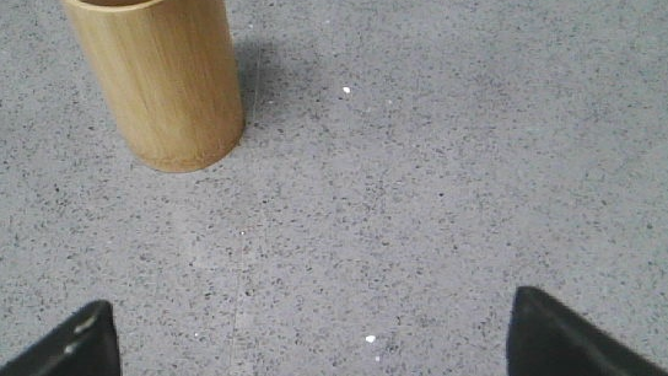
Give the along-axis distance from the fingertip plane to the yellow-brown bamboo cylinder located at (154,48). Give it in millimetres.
202
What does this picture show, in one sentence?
It shows a light brown, wood-like cylinder on a speckled grey surface, with the dark tips of a gripper at the lower corners.
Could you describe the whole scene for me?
A tan, wooden-looking cylinder stands near the top left on a grey surface covered in dark speckles, with its top cut off by the edge of the photo. Two dark, blurry gripper fingertips poke in at the bottom left and bottom right corners. The rest of the surface is mostly bare, apart from a few tiny pale spots.
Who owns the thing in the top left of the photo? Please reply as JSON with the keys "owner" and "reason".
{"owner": null, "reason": "The photo doesn't show who it belongs to, so I can't tell."}
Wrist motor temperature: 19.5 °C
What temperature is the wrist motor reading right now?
The wrist motor is reading 19.5 °C.
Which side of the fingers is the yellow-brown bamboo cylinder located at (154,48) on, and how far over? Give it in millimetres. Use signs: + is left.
81
